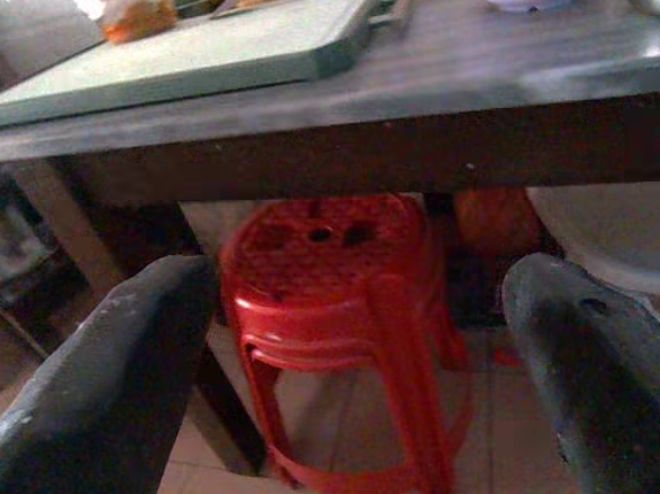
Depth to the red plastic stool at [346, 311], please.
53.1 centimetres

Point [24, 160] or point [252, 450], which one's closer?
Point [24, 160]

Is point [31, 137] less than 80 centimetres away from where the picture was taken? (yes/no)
Yes

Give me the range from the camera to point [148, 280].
7.9 centimetres

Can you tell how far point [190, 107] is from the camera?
38.0 centimetres

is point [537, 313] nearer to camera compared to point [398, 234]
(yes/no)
Yes

